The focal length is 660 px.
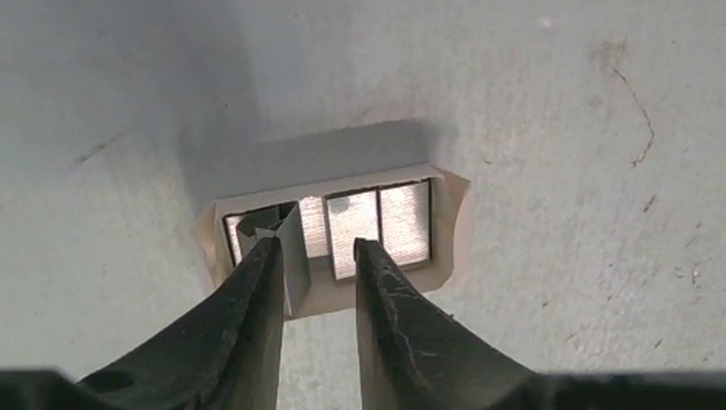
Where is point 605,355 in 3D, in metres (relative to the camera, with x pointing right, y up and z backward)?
(0.080, -0.050, -0.228)

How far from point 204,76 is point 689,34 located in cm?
11.7

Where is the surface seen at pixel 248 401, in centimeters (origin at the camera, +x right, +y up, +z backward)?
(-1.5, -2.5, -8.6)

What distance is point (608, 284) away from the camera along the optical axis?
20.9 centimetres

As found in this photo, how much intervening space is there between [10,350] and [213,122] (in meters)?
0.085

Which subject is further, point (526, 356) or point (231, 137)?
point (526, 356)

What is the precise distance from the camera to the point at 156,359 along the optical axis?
0.264 ft

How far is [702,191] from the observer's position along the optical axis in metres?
0.195

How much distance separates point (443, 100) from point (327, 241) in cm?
4.6

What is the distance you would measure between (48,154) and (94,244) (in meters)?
0.026

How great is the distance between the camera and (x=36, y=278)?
0.520 ft

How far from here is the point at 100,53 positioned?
5.20 inches

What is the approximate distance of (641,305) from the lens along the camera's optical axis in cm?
21.8

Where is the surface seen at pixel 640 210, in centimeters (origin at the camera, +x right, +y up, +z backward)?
(7.9, -0.1, -19.4)

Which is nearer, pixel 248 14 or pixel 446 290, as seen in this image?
pixel 248 14

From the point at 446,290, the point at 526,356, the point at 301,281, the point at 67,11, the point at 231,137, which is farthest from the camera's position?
the point at 526,356

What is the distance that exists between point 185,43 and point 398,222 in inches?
2.76

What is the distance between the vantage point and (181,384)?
7.1 centimetres

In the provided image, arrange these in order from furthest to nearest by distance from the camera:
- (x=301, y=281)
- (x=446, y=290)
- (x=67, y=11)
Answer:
(x=446, y=290), (x=301, y=281), (x=67, y=11)

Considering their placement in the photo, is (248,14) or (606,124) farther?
(606,124)

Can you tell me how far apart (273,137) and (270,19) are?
2.8cm

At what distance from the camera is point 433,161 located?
0.167 meters

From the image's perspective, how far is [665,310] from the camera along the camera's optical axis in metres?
0.222
